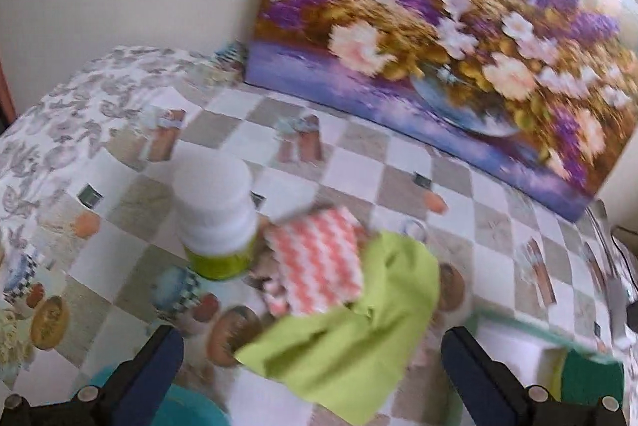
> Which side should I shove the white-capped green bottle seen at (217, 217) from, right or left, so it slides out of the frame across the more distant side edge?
left
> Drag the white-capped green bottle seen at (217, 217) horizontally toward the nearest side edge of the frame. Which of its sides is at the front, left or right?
left
